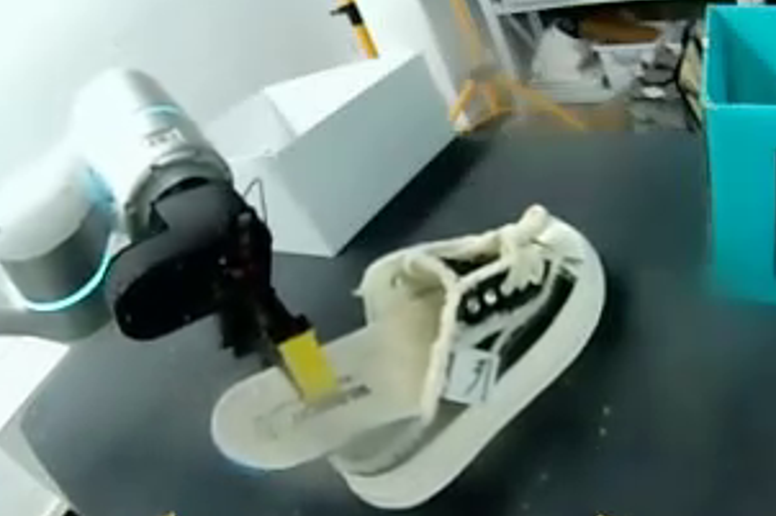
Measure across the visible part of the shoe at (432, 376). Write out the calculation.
Physical size ≈ 12.6 cm
Edge pixels: (361, 296), (488, 440)
Apparent size = √((488 - 361)² + (440 - 296)²) = 192 px
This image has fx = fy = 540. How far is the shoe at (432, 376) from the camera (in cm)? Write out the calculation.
Distance = focal length · physical size / apparent size = 540 · 12.6 / 192 = 35.4 cm
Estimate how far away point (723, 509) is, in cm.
25.0
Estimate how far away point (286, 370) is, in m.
0.306
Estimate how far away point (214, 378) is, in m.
0.530
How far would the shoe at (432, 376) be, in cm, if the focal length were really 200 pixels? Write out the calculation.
Distance = focal length · physical size / apparent size = 200 · 12.6 / 192 = 13.1 cm
